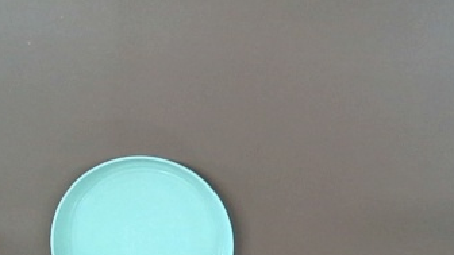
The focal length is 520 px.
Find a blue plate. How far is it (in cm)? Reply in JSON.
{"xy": [143, 238], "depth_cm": 58.6}
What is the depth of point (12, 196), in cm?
58.6
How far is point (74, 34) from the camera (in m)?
0.55
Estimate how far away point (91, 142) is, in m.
0.57
